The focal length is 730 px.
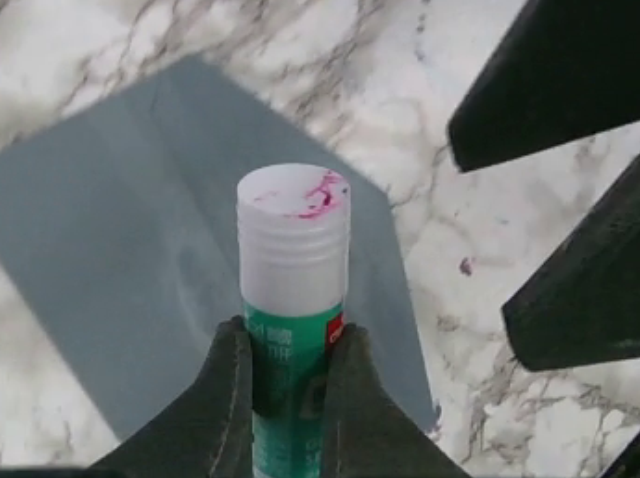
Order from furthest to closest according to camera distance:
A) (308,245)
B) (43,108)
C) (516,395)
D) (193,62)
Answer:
1. (516,395)
2. (193,62)
3. (43,108)
4. (308,245)

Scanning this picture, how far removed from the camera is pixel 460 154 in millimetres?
179

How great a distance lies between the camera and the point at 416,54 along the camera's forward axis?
0.411 m

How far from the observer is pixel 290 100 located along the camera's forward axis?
0.379m

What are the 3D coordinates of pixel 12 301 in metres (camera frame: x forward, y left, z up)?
(0.315, 0.133, -0.027)

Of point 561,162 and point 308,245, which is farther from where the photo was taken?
point 561,162

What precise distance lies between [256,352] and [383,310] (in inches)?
9.53

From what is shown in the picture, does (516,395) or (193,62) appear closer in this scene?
(193,62)

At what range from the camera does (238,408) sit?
9.9cm

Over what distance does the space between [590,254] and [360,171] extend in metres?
0.283

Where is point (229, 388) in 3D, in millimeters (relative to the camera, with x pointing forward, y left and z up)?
(106, 13, -22)

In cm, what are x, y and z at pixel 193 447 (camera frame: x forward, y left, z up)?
(8.5, 1.5, -2.4)

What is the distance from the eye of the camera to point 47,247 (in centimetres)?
32.3

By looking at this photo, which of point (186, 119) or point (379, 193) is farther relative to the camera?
point (379, 193)

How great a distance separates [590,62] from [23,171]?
25.1 cm

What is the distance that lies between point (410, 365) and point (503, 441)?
68mm

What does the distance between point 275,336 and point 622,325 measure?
58 millimetres

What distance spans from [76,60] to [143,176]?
64 mm

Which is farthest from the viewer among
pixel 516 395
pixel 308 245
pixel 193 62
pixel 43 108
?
pixel 516 395

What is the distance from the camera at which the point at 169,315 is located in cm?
33.5

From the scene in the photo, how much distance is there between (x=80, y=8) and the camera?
13.82 inches

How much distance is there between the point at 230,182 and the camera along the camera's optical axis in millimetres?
357

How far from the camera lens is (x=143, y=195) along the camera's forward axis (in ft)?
1.120
